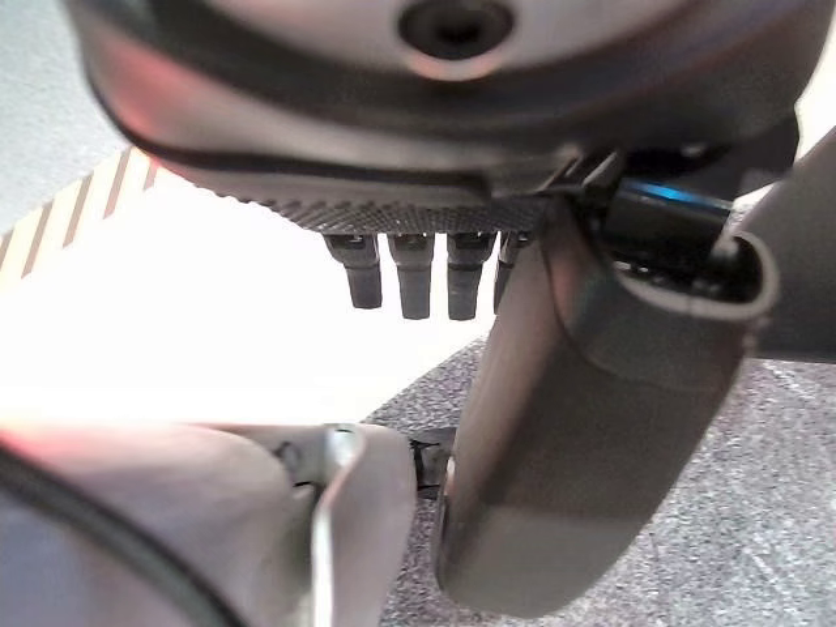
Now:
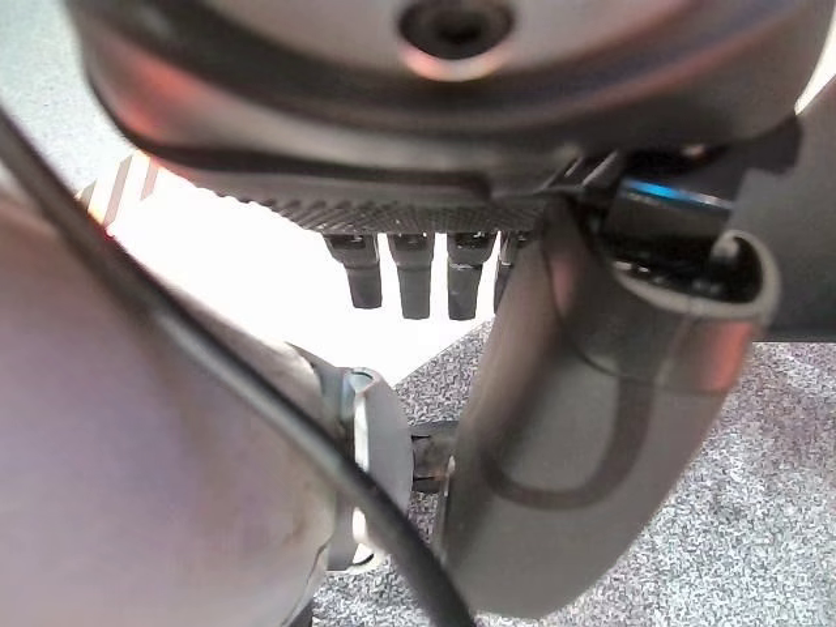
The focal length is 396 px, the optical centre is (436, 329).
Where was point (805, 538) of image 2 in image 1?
[802, 550]
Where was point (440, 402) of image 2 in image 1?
[448, 409]
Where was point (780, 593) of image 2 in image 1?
[778, 603]
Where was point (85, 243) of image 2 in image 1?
moved
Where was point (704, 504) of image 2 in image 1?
[706, 515]
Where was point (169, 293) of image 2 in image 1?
moved
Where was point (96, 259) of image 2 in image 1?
moved
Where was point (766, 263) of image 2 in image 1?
on the gripper
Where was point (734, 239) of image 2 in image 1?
on the gripper
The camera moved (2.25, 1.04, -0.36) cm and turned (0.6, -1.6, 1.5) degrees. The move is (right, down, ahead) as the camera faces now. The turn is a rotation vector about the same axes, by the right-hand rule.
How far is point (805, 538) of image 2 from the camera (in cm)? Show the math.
Same point in image 1: (802, 550)
Lens distortion: small
Without the rotation = (802, 550) rotated by (-0.6, 1.6, -1.5) degrees = (831, 551)
Shift in x = 831 - 805 = 26 px
Pixels from centre = 831 - 436 = 395 px
Depth = (focal length · move right - pixels from centre · move ahead) / shift = (396 · 2.25 - 395 · (-0.36)) / 26 = (891 - (-142.2)) / 26 = 1033.2 / 26 = 39.7 cm
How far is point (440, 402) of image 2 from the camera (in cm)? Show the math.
Same point in image 1: (448, 409)
Lens distortion: small
Without the rotation = (448, 409) rotated by (-0.6, 1.6, -1.5) degrees = (461, 413)
Shift in x = 461 - 440 = 21 px
Pixels from centre = 461 - 436 = 25 px
Depth = (focal length · move right - pixels from centre · move ahead) / shift = (396 · 2.25 - 25 · (-0.36)) / 21 = (891 - (-9)) / 21 = 900 / 21 = 42.9 cm
